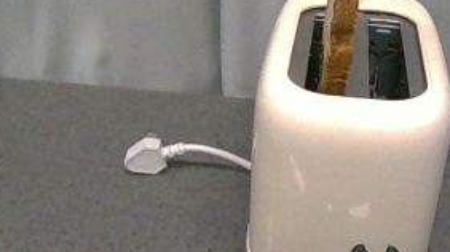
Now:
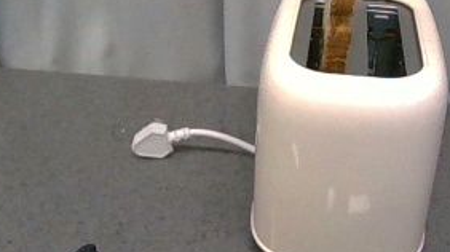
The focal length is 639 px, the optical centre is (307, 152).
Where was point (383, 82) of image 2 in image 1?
[385, 104]
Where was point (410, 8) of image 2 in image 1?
[414, 23]
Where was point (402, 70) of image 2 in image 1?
[405, 90]
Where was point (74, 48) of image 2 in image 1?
[66, 57]
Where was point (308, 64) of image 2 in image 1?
[307, 81]
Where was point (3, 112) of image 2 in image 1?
out of view
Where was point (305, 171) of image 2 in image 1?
[303, 196]
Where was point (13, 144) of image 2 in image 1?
[2, 158]
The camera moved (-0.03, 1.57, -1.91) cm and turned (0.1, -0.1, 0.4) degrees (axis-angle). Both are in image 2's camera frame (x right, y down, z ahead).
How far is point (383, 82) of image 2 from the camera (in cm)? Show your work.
In image 1: (385, 104)
Lens distortion: small
Without the rotation = (385, 104) rotated by (-0.1, 0.1, -0.4) degrees = (386, 105)
Parallax in y = 105 - 82 = 23 px
Pixels from centre = 105 - 152 = -47 px
Depth = (focal length * move down - pixels from centre * move ahead) / parallax = (639 * 1.57 - (-47) * (-1.91)) / 23 = (1003.23 - 89.77) / 23 = 913.46 / 23 = 39.7 cm
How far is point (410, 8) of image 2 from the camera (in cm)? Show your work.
In image 1: (414, 23)
Lens distortion: small
Without the rotation = (414, 23) rotated by (-0.1, 0.1, -0.4) degrees = (414, 23)
Parallax in y = 23 - 8 = 15 px
Pixels from centre = 23 - 152 = -129 px
Depth = (focal length * move down - pixels from centre * move ahead) / parallax = (639 * 1.57 - (-129) * (-1.91)) / 15 = (1003.23 - 246.39) / 15 = 756.84 / 15 = 50.5 cm
